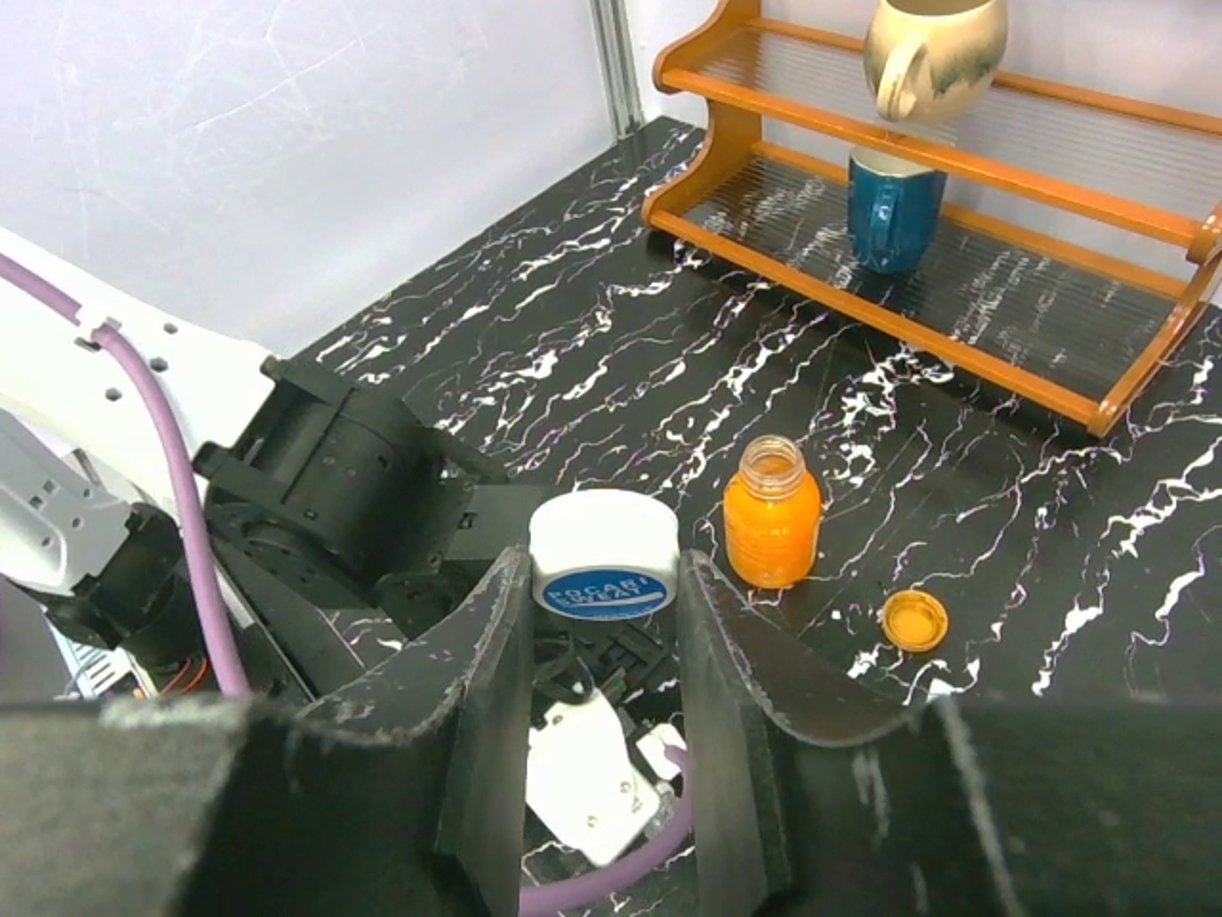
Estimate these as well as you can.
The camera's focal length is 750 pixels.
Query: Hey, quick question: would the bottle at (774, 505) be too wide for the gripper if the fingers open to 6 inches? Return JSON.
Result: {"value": false}
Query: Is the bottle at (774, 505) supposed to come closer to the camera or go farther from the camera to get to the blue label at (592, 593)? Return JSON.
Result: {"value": "closer"}
